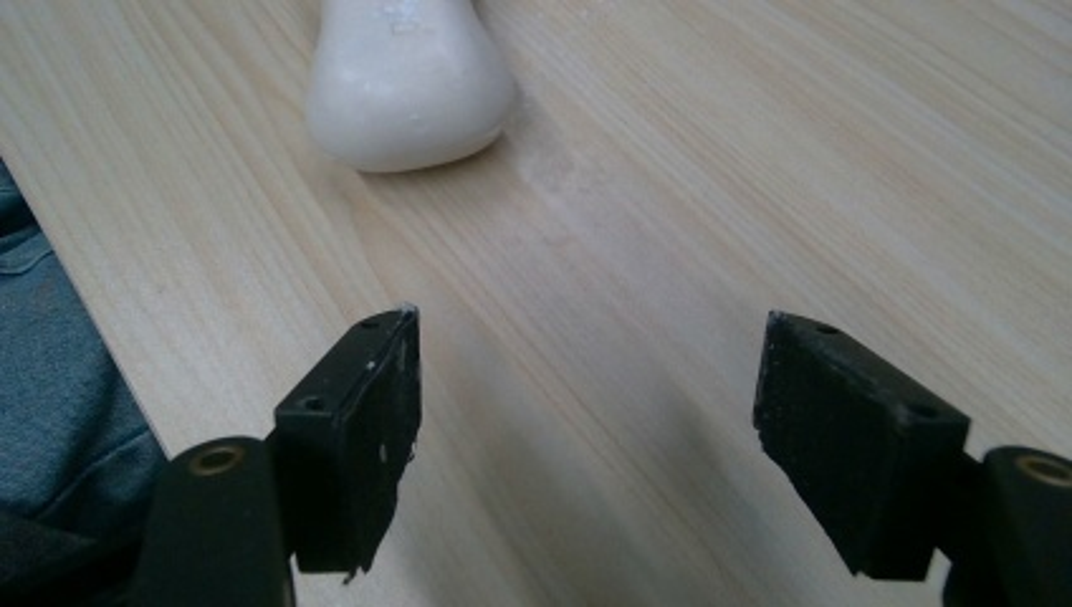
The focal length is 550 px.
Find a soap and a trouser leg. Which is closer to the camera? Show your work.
Soap: pixel (408, 77), depth ~ 12.5 cm
Trouser leg: pixel (56, 408), depth ~ 20.9 cm
Depths: 12.5 < 20.9
Closer: soap
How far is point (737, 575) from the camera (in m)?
0.117
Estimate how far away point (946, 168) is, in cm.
14.9
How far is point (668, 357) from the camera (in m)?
0.133
